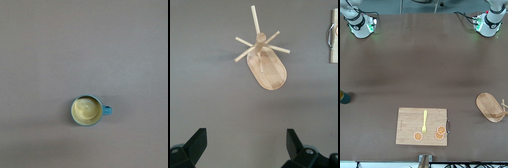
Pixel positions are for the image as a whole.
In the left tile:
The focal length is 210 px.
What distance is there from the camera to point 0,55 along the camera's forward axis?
62.1 centimetres

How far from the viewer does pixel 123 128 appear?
611 millimetres

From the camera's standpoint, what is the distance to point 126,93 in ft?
2.02

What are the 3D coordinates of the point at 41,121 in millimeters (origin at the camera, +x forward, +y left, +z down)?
(613, 129, 115)

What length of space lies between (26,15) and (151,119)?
1.597ft

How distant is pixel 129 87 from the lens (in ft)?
2.02

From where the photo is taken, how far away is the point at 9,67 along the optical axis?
0.62 meters

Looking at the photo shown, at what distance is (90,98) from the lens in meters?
0.60

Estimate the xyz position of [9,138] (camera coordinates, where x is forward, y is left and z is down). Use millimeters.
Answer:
(612, 229, 168)

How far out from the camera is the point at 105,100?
0.61 metres

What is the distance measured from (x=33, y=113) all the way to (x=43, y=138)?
3.25 inches

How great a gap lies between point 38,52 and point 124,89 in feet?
0.92

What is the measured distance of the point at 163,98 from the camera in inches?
24.14

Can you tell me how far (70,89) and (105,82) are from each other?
10.8 cm
